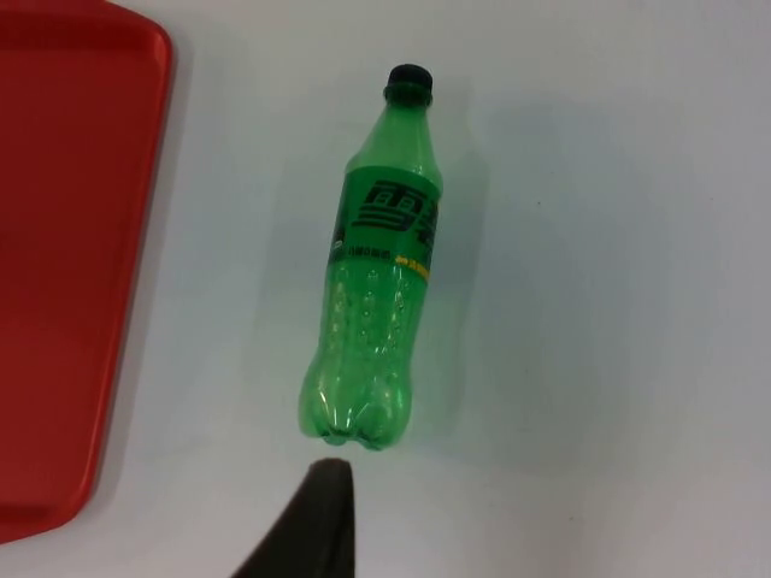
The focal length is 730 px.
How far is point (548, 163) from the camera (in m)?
0.489
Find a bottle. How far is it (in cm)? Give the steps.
Location: (357, 385)
Opposite edges: (332, 249), (429, 262)
Size in the image = √((429 - 332)² + (262 - 249)²) = 98 px
Real size ≈ 5.7 cm
Distance = focal length × real size / size in the image = 730 × 5.7 / 98 = 42.5 cm
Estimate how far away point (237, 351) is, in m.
0.461
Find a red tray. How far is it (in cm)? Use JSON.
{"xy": [84, 63], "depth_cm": 53.5}
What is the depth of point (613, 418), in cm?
43.2
